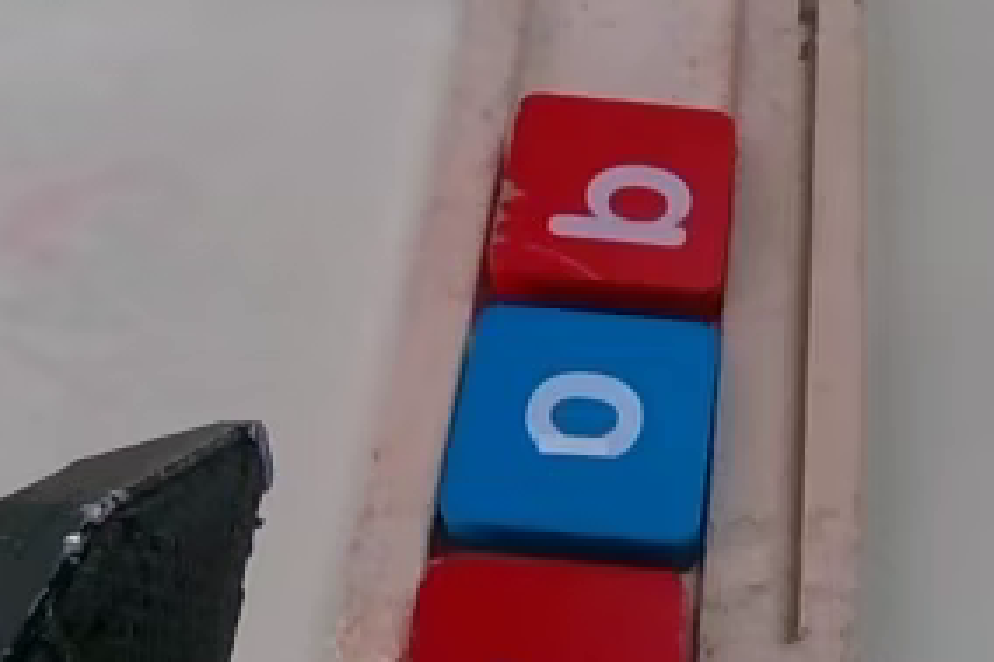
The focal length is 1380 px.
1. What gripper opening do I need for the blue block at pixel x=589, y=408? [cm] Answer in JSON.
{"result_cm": 3.1}
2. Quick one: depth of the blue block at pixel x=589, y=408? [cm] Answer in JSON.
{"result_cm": 16.8}
